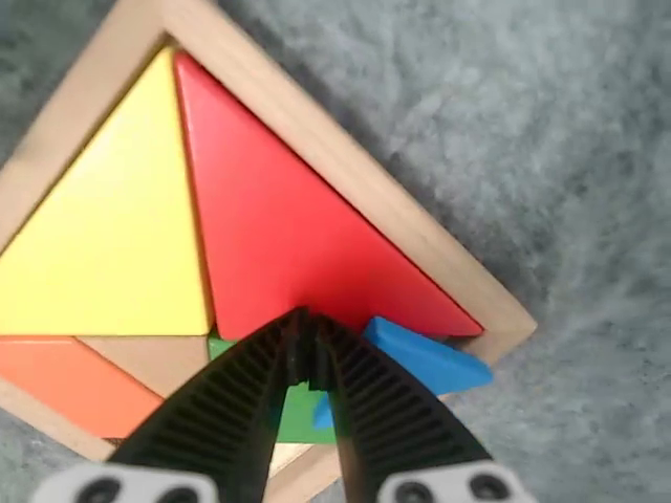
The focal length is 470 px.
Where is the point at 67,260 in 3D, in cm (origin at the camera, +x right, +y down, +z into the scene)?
(-6.4, 0.4, 11.7)

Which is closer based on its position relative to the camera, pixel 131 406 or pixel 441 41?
pixel 441 41

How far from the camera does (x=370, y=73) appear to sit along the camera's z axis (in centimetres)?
10.8

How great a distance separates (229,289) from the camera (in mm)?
121

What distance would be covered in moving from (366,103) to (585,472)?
0.141 metres

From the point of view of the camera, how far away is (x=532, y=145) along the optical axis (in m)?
0.114

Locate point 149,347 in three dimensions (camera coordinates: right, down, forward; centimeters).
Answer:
(-4.8, 2.7, 12.8)

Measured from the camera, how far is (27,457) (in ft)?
0.517

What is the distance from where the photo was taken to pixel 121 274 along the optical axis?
0.389 feet

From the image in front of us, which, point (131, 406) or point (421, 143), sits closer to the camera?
point (421, 143)

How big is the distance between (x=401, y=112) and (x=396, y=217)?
24 millimetres

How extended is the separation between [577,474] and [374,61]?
0.148m

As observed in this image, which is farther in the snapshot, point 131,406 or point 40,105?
point 131,406

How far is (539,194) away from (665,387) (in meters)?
0.078

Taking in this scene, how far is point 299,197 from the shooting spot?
11.1 centimetres

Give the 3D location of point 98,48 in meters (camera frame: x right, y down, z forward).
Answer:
(-0.048, -0.041, 0.099)

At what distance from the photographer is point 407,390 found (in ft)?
0.318

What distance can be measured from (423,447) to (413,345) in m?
0.034

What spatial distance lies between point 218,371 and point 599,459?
5.24 inches

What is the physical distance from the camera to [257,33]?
0.105 metres

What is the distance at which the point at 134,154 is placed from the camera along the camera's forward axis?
0.107 m
